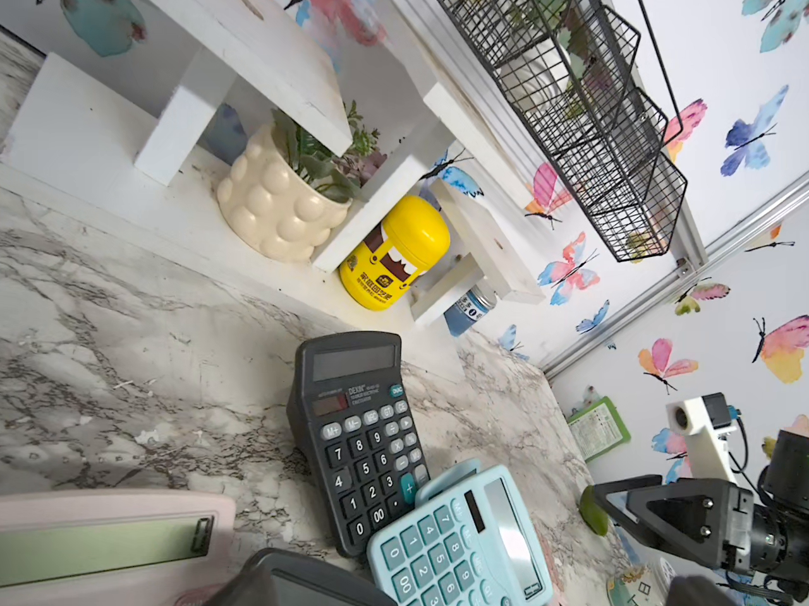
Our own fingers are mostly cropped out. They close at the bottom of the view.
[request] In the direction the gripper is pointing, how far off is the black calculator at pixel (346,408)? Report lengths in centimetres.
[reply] Approx. 20.6 centimetres
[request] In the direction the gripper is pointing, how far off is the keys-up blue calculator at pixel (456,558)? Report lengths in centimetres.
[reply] Approx. 16.3 centimetres
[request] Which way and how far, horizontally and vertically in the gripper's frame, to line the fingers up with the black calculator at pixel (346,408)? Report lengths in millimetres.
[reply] Left: 91 millimetres, then down: 90 millimetres
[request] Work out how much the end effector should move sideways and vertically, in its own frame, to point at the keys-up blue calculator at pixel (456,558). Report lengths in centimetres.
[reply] Left: 0.9 centimetres, then down: 19.1 centimetres
